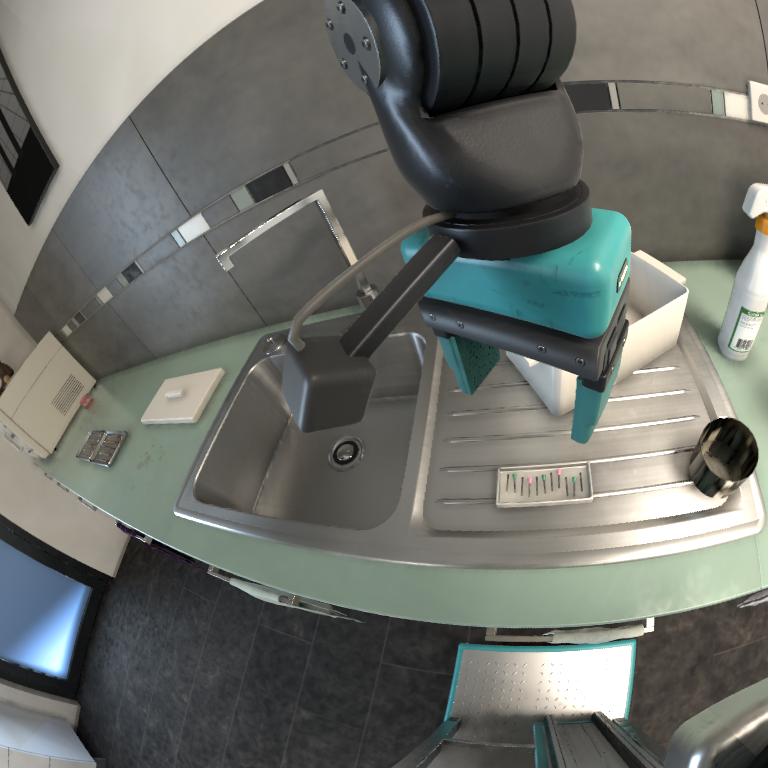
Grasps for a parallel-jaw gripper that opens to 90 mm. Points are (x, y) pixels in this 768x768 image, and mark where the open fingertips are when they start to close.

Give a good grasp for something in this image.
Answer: [[543, 460], [545, 515]]

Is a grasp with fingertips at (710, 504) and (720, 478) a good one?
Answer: Yes

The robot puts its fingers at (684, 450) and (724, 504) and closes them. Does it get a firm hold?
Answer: Yes

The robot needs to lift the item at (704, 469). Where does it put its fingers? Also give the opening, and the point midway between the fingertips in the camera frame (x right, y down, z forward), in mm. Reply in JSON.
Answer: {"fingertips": [[682, 453], [729, 505]], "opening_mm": 90, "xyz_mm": [363, 107, 254]}

